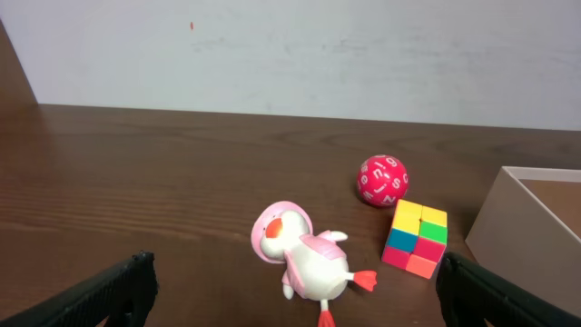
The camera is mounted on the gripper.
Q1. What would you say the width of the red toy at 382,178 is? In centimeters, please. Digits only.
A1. 6

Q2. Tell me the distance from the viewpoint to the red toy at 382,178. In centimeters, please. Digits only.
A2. 34

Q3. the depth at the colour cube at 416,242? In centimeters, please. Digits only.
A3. 27

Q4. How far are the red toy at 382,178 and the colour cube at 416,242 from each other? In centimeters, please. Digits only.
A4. 9

